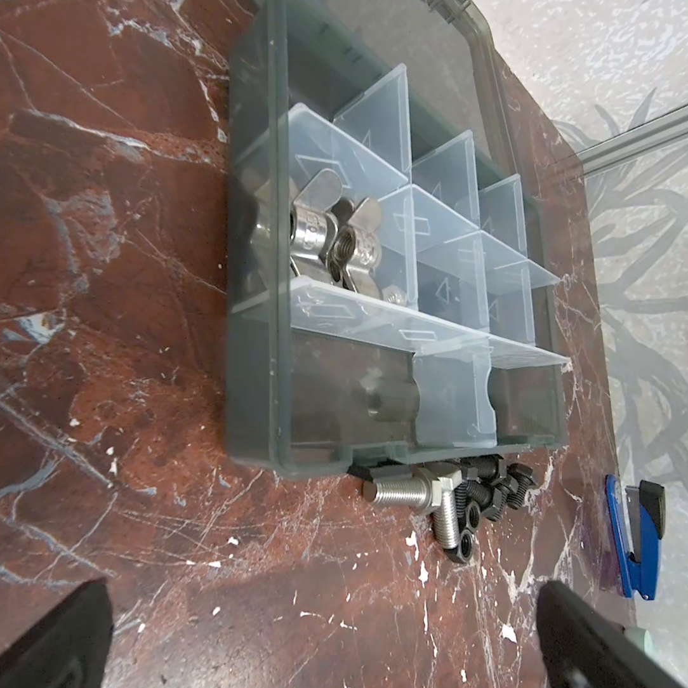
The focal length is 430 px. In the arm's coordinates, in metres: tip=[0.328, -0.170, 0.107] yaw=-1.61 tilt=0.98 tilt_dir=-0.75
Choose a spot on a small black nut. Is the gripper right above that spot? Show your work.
Small black nut: at (459, 554)
Going straight down, the gripper lands at: (143, 551)
Gap right in the image: about 0.212 m
Gap up in the image: about -0.027 m
Image right, in the arm's axes = (cos(yaw), sin(yaw)) = (cos(-1.61), sin(-1.61)) = (-0.039, -0.999)
Image up, in the arm's axes = (-sin(yaw), cos(yaw)) = (0.999, -0.039)
Move = gap right * image right + gap up * image up = 0.212 * (-0.039, -0.999) + (-0.027) * (0.999, -0.039) = (-0.035, -0.211) m
Goal = tip + move = (0.328, -0.170) + (-0.035, -0.211) = (0.293, -0.381) m
Distance to move = sqrt((-0.035)^2 + (-0.211)^2) = 0.214 m
Lined up (within 0.02 m)? 0.214 >= 0.02, so no
